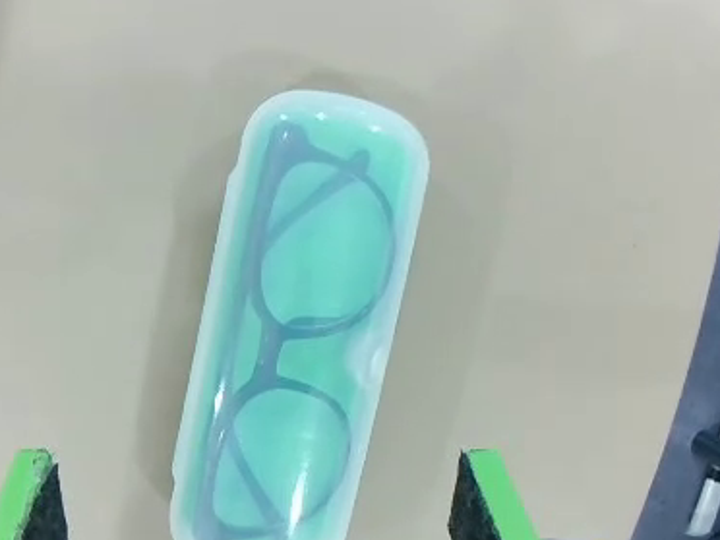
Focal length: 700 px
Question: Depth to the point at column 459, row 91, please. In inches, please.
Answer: 9.7 inches.

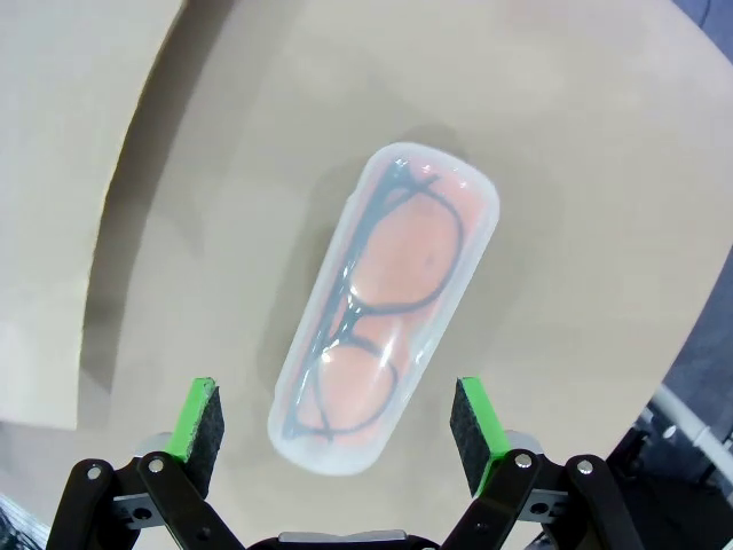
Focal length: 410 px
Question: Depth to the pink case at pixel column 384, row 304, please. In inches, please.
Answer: 8.0 inches.

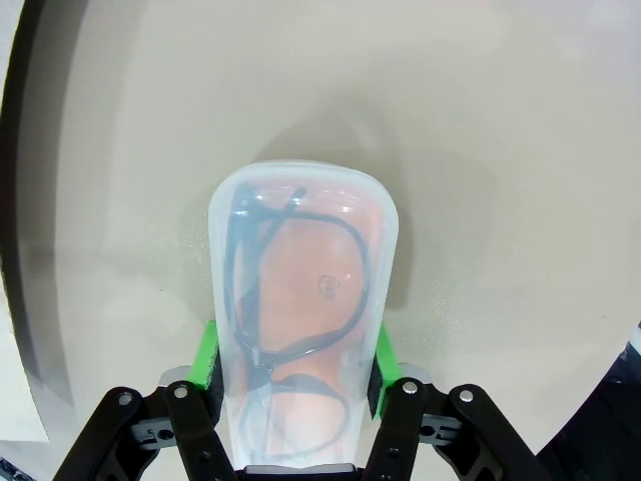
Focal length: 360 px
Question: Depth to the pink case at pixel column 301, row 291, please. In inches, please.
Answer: 4.9 inches.

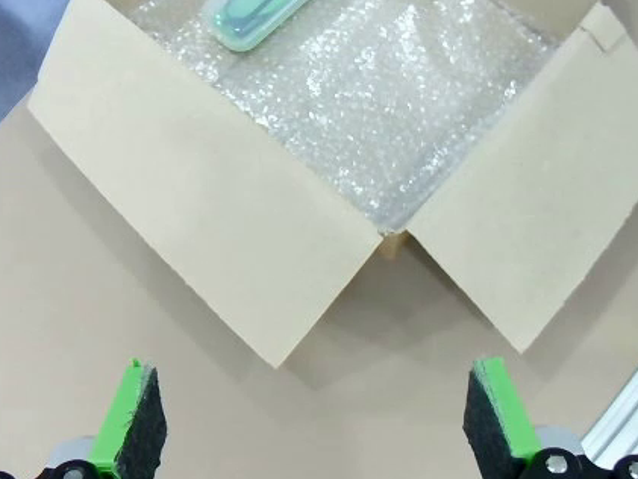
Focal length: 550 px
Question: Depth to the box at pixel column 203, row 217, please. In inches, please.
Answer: 15.2 inches.

